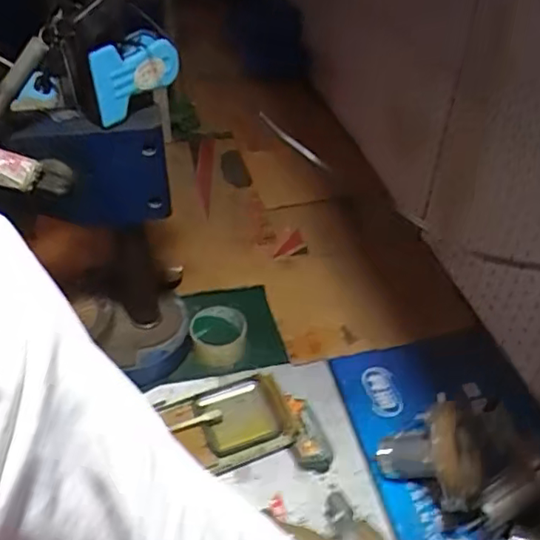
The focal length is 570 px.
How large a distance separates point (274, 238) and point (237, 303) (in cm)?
20.3

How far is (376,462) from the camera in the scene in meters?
0.699

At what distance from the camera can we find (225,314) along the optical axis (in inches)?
34.62

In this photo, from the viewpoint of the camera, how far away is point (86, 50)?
22.00 inches

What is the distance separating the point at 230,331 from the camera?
0.859 metres

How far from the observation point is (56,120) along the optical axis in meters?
0.650

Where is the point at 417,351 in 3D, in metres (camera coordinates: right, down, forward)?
(0.216, 0.119, 0.837)

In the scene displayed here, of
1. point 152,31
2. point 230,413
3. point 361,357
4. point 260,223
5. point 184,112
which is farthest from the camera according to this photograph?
point 184,112

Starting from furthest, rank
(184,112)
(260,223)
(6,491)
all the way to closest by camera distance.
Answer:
(184,112), (260,223), (6,491)

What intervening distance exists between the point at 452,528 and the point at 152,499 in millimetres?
551

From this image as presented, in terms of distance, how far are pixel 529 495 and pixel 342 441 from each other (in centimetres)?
22.6

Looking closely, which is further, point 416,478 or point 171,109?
point 171,109

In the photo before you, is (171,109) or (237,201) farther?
(171,109)

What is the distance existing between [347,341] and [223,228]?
0.374 metres

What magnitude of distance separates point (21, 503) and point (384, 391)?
26.77 inches

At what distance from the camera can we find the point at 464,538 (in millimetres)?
647

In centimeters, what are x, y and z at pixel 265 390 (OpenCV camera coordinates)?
(-0.7, 16.4, 78.4)

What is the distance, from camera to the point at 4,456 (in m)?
0.172

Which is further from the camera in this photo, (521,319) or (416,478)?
(521,319)

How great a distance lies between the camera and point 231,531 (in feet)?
0.791

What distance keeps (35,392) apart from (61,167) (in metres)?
0.490

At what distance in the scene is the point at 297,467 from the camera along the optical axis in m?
0.712

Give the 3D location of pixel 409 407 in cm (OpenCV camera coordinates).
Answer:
(19.1, 18.9, 78.4)
